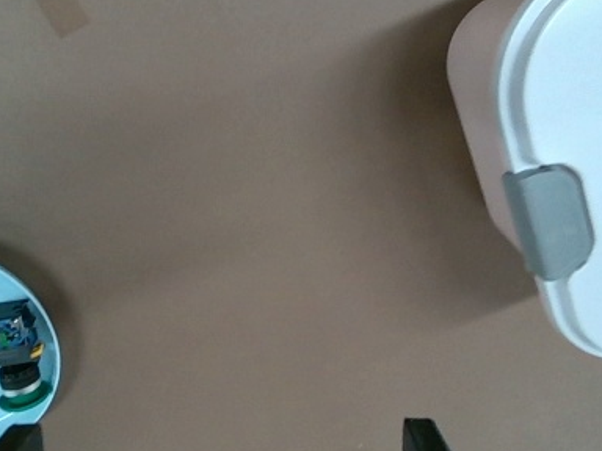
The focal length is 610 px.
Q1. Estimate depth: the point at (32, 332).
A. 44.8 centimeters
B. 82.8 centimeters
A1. A

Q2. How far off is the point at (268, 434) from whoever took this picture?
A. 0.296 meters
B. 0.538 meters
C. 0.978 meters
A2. B

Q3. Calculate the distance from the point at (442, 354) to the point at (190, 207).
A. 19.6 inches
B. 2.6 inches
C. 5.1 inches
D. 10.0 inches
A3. D

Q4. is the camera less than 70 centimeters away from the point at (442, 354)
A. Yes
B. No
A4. A

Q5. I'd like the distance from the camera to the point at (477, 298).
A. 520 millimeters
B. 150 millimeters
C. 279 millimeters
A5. A

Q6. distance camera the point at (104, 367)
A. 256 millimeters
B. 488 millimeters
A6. B

